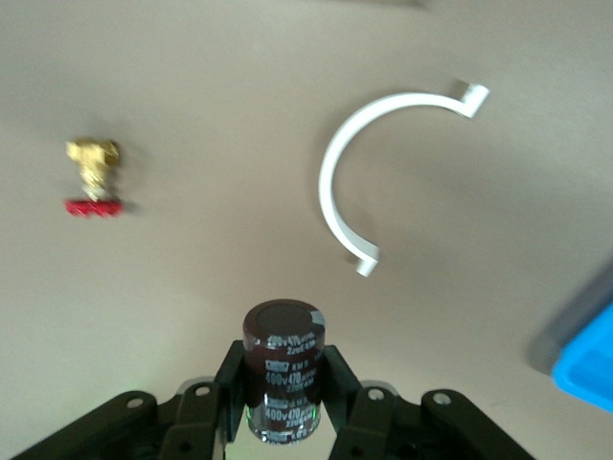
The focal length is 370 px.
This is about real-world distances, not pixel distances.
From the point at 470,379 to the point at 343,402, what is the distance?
0.411 metres

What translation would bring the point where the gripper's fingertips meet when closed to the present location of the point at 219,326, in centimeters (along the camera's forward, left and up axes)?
(28.9, 9.9, -5.0)

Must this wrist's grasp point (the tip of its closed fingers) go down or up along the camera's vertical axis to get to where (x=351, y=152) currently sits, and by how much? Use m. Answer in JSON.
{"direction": "up", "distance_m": 0.139}

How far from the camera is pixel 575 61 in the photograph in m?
0.302

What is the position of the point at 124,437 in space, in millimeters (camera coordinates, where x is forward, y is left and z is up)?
(100, 50, -55)

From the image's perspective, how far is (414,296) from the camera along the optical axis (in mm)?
412

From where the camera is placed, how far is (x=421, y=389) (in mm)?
471

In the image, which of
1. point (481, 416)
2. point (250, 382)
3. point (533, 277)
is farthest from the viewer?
point (533, 277)

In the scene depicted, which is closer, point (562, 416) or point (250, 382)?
point (250, 382)

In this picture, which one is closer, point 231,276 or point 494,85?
point 494,85

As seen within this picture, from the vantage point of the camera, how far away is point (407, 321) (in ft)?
1.402

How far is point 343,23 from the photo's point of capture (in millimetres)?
304

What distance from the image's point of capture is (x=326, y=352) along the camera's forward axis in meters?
0.149

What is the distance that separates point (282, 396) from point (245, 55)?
0.951 feet

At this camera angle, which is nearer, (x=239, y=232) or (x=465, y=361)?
(x=239, y=232)

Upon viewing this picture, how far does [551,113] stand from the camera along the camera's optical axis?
0.320 meters

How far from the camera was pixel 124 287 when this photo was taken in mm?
441

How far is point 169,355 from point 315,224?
27.1 cm

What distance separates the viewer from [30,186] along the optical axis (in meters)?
0.393

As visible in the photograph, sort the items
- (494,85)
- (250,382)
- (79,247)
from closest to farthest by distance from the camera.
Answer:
1. (250,382)
2. (494,85)
3. (79,247)

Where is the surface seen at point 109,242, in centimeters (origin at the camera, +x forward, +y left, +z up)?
(41.5, 22.5, -1.0)

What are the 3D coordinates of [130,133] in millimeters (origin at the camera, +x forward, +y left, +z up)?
(359, 174, 98)

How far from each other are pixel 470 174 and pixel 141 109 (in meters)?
0.317

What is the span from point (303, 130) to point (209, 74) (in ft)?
0.318

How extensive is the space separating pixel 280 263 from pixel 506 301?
252mm

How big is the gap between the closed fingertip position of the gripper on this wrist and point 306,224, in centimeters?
23.3

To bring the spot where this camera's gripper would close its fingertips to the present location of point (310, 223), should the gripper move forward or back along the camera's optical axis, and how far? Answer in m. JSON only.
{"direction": "forward", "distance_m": 0.220}
